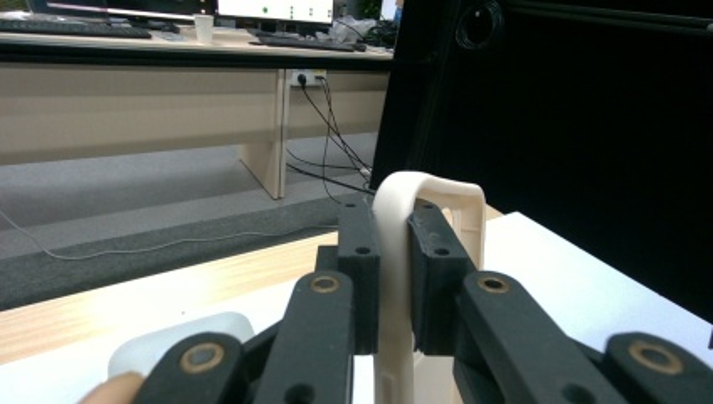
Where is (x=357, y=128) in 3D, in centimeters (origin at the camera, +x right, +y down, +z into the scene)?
(0.5, -38.8, 193.4)

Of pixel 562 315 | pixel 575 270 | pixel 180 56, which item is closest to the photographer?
pixel 562 315

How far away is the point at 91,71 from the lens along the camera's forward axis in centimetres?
121.0

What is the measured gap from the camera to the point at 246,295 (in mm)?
424

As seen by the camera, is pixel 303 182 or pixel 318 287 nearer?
pixel 318 287

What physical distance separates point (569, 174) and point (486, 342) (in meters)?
1.241

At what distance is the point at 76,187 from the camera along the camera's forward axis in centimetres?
173.9

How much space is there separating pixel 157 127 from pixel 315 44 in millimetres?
754

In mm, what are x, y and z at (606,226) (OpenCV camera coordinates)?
(726, 71, 1053)

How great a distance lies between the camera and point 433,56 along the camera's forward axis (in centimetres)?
142.0

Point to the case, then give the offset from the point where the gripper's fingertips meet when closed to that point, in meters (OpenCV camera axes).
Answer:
(396,253), offset (0.001, 0.006, -0.019)

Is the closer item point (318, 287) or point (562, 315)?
point (318, 287)

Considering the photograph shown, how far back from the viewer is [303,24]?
6.113 ft

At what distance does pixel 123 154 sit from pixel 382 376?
5.237ft

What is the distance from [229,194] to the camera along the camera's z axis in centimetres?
189.5

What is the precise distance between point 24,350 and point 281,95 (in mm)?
1420

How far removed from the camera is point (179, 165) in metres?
2.068

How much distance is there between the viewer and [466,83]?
4.562 ft
